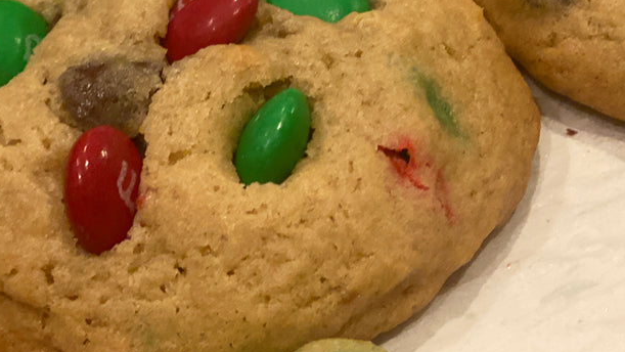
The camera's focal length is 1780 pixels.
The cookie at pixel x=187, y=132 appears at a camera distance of 183 mm.
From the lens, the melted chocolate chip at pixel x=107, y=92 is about 186 mm away.
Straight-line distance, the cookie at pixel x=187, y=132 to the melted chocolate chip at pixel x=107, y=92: 10 mm.
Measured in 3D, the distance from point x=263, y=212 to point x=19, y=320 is 28 mm.
